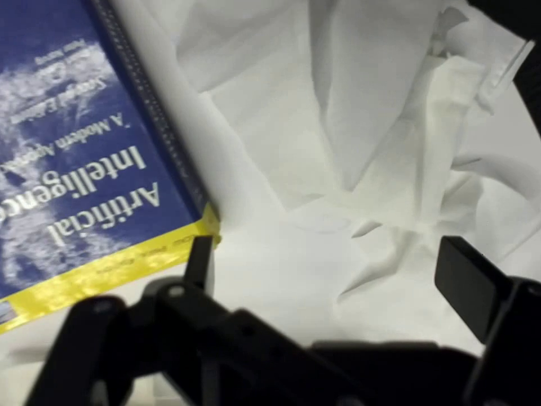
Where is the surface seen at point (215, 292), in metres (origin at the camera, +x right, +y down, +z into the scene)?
(-0.045, 0.072, 0.333)

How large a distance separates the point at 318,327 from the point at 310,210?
0.348 feet

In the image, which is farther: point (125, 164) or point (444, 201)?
point (444, 201)

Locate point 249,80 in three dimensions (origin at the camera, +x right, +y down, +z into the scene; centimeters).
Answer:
(-1.4, -7.9, 26.8)

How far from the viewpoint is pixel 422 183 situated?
0.985 feet

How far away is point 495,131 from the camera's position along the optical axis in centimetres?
31.2

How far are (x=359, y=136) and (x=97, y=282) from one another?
0.20 metres

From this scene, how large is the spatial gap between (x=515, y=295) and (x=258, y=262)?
230 millimetres

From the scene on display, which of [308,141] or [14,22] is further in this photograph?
[308,141]

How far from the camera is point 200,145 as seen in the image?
29.0 centimetres

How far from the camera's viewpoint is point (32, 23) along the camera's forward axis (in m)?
0.22

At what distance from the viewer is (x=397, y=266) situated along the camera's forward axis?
0.33 m

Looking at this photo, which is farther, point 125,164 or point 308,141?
point 308,141

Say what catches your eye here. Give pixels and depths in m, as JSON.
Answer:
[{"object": "cover", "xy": [52, 140], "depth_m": 0.242}]

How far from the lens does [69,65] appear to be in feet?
0.75

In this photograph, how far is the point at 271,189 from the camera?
0.30m

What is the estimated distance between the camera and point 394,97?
0.26 m

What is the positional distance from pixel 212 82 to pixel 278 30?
0.05 metres
